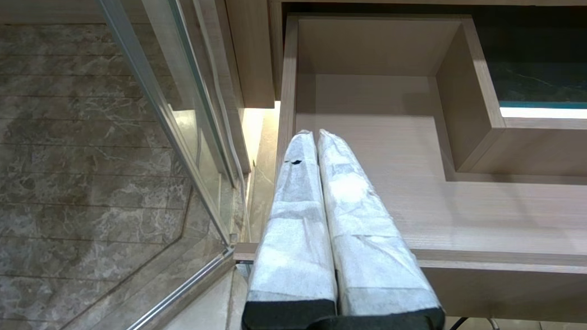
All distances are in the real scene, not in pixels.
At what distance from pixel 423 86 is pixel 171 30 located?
1.415ft

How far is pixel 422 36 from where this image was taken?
563 mm

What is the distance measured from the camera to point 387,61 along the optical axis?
24.23 inches

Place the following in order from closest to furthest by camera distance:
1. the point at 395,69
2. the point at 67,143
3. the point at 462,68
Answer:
the point at 462,68 < the point at 395,69 < the point at 67,143

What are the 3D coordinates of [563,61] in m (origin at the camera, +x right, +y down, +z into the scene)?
(0.509, -0.196, 0.701)

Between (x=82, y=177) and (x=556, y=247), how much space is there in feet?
2.85

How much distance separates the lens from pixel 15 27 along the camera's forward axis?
1.08 metres

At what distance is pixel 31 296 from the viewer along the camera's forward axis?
26.12 inches

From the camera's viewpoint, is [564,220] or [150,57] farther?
[564,220]

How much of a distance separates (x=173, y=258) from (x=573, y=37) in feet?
2.94

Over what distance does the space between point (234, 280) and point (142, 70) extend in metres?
0.49

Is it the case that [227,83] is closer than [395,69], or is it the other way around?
[227,83]

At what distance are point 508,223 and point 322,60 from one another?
0.37 metres

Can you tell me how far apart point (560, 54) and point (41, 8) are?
1.32 m

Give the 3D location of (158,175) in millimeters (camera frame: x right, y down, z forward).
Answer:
(-300, 21, 806)

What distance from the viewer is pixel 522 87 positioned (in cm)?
66.5

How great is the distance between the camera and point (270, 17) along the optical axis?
0.52 metres

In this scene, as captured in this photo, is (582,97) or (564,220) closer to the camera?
(564,220)

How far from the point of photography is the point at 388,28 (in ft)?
1.81

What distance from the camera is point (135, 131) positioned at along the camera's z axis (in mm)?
873

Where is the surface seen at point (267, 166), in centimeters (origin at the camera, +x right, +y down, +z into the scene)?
(-6.0, 0.2, 84.7)

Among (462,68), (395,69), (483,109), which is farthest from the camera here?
(395,69)

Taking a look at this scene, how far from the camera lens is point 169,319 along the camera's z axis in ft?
2.13
